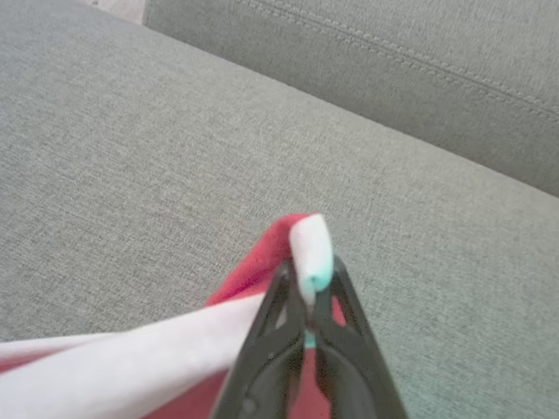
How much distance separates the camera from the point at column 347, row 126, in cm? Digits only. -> 22.6
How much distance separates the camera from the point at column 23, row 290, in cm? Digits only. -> 15.6
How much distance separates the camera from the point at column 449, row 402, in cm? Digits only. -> 14.9
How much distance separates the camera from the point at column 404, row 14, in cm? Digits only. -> 34.4
